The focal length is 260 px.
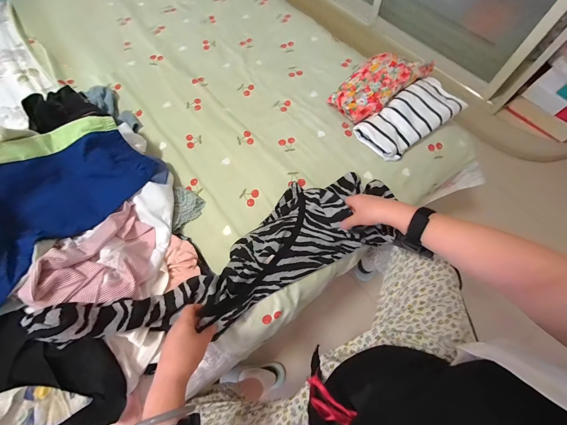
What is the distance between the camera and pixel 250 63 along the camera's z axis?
831 millimetres

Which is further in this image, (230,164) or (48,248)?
(230,164)

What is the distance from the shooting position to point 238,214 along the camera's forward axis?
0.611m

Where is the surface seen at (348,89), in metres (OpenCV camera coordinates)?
(0.176, -0.332, 0.695)

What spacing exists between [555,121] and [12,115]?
2.059 m

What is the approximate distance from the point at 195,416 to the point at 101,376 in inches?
7.03

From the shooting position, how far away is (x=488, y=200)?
1136mm

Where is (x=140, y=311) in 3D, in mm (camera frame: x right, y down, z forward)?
(-245, 169, 442)

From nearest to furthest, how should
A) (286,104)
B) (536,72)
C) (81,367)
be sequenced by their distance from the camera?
(81,367), (286,104), (536,72)

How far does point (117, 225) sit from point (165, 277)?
146mm

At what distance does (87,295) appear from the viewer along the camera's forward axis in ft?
1.337

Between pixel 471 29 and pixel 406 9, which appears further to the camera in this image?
pixel 406 9

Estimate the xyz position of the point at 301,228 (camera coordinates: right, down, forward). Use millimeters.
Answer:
(39, 35, 560)

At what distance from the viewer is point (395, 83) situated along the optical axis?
2.249 ft

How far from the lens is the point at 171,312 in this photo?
47.6cm

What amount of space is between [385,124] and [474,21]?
39.16 inches

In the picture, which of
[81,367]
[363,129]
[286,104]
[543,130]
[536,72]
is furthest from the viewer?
[543,130]

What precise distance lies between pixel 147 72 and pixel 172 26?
0.821 feet

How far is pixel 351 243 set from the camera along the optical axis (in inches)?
22.36

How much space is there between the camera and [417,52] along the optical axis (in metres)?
1.401

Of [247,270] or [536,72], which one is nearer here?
[247,270]

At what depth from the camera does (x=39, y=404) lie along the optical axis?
380mm

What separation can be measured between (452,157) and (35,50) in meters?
1.380
